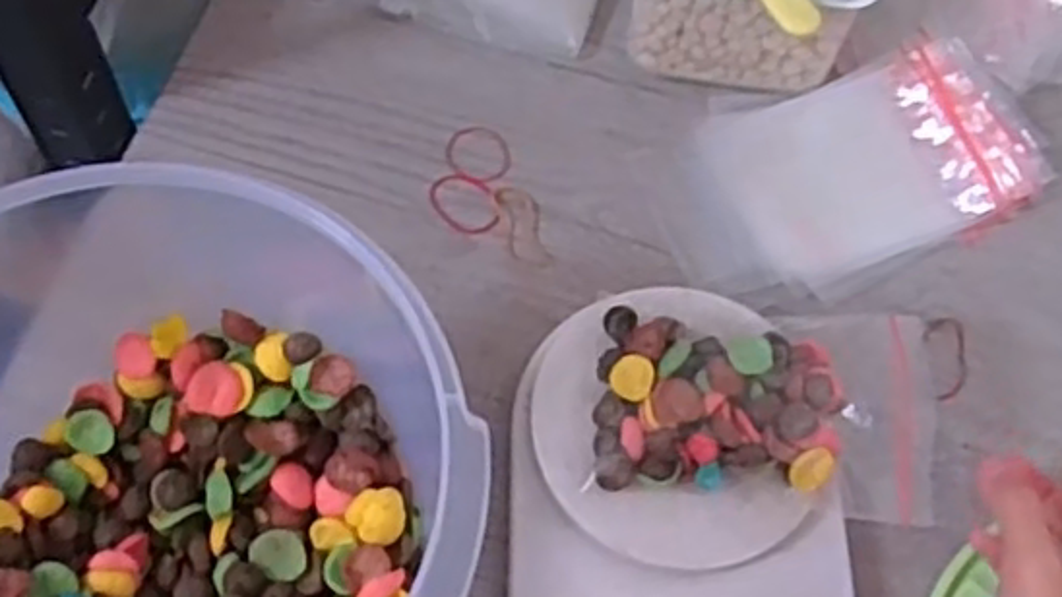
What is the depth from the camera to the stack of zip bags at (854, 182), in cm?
59.1
